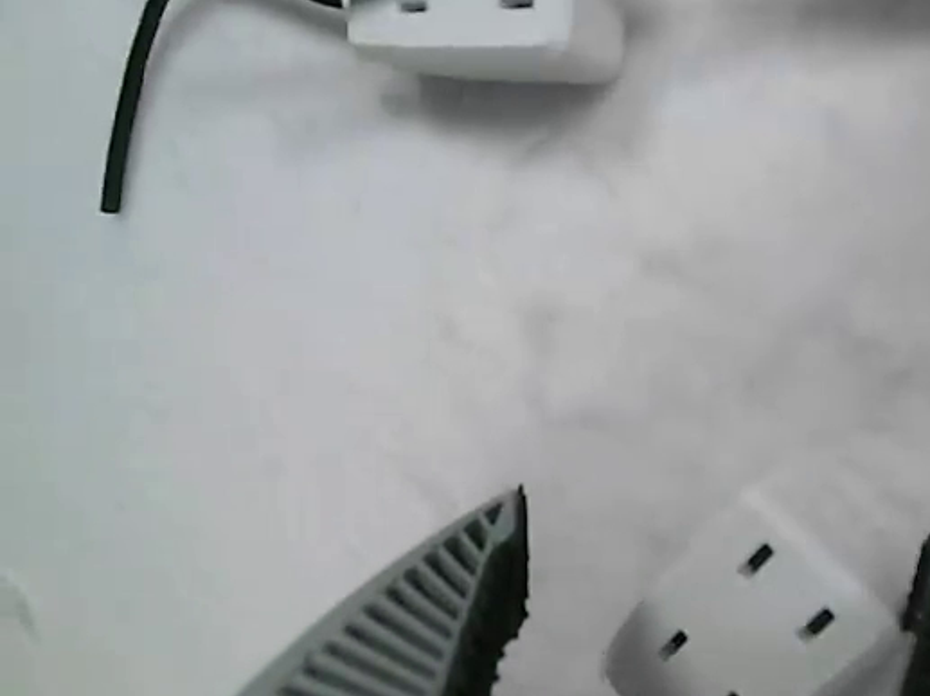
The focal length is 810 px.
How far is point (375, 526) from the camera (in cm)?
19.1
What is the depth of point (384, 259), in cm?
17.7
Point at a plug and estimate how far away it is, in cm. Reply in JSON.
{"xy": [526, 15], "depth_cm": 12.7}
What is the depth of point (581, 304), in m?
0.153
